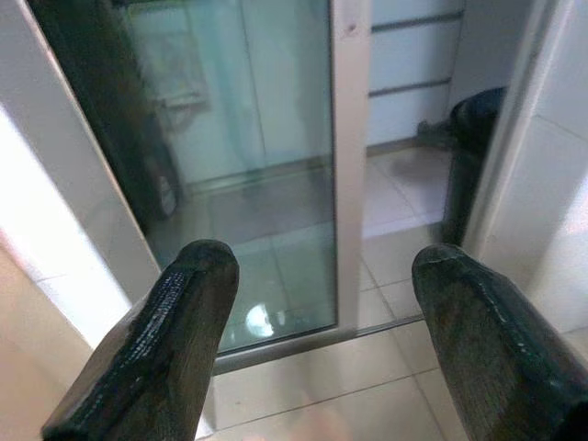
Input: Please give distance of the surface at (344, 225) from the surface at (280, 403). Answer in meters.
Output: 0.440
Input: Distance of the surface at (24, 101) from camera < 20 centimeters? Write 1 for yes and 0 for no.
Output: 0
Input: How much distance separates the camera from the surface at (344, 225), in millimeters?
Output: 766
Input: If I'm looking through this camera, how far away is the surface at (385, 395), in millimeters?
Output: 862
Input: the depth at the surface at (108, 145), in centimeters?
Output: 53.6
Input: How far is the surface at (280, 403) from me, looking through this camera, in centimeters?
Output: 86.0
